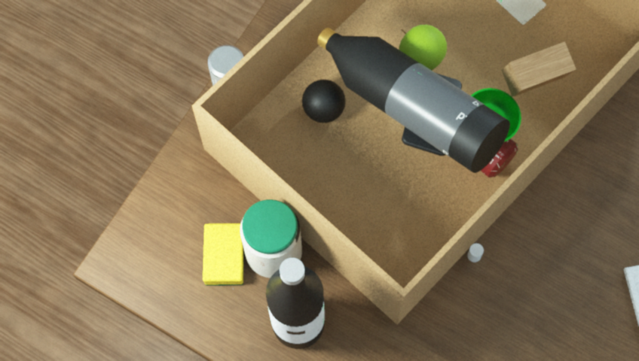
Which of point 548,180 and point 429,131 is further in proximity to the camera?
point 548,180

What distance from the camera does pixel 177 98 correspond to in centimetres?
258.5

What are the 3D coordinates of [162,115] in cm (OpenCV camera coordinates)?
(-34.6, -14.4, 257.1)

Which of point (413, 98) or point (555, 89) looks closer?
point (413, 98)

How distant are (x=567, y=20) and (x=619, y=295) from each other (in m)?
0.450

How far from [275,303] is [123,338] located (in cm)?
97.9

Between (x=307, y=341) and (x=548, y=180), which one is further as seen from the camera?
(x=548, y=180)

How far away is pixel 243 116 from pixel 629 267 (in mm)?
623

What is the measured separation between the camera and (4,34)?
264.0cm

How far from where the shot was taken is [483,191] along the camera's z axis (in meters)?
1.765

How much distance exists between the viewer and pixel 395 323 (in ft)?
5.570

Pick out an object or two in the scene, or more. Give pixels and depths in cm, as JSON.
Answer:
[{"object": "cap", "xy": [475, 253], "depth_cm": 170.5}, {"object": "block", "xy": [538, 69], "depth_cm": 166.2}]

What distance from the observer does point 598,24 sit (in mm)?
1856

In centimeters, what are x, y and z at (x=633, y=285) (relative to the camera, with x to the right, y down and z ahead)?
(45.8, 15.3, 170.3)

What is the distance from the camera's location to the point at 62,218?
98.18 inches

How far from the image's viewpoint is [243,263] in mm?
1734

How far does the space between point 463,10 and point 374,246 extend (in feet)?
1.378

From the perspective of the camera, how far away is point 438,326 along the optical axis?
1.700 m
